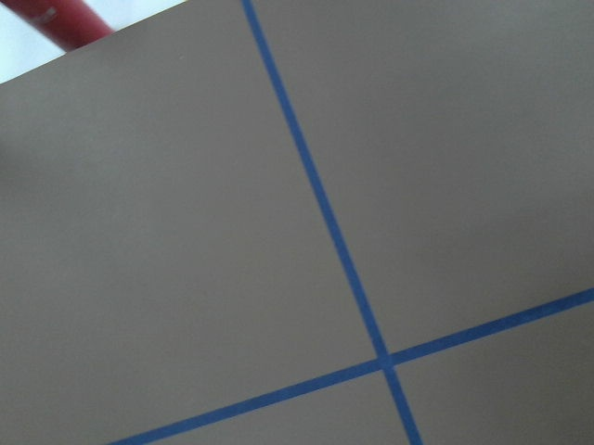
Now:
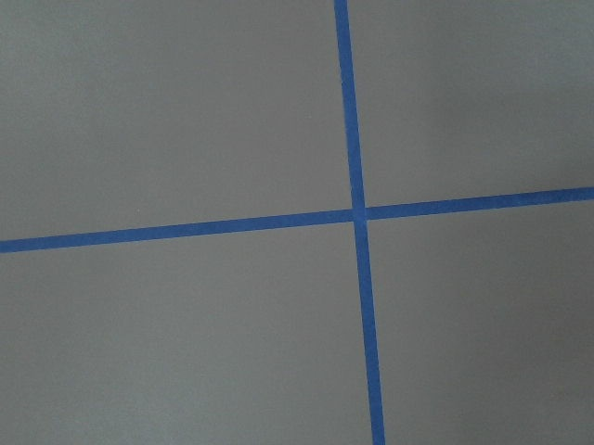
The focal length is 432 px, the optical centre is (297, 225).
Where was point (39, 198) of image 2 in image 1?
[106, 407]
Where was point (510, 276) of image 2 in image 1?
[544, 390]
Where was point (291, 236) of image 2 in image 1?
[330, 396]
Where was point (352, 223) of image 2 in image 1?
[381, 372]
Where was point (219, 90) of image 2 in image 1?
[240, 280]
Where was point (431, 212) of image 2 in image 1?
[450, 346]
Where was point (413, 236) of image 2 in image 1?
[440, 372]
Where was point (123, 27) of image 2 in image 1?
[154, 247]
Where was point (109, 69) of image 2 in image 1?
[148, 283]
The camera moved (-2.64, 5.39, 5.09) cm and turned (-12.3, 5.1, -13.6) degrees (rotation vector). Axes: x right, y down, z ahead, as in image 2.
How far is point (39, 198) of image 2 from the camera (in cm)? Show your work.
Same point in image 1: (106, 407)
Lens distortion: small
Without the rotation = (106, 407) rotated by (12.3, -5.1, 13.6) degrees = (43, 259)
Parallax in y = 259 - 198 = 61 px
Pixels from centre = 259 - 225 = 34 px
Depth = (focal length * move down - pixels from centre * move ahead) / parallax = (432 * 5.39 - 34 * 5.09) / 61 = (2328.48 - 173.06) / 61 = 2155.42 / 61 = 35.3 cm
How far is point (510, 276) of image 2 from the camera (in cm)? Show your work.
Same point in image 1: (544, 390)
Lens distortion: small
Without the rotation = (544, 390) rotated by (12.3, -5.1, 13.6) degrees = (452, 329)
Parallax in x = 452 - 510 = -58 px
Pixels from centre = 452 - 297 = 155 px
Depth = (focal length * move right - pixels from centre * move ahead) / parallax = (432 * (-2.64) - 155 * 5.09) / (-58) = (-1140.48 - 788.95) / (-58) = -1929.43 / (-58) = 33.3 cm
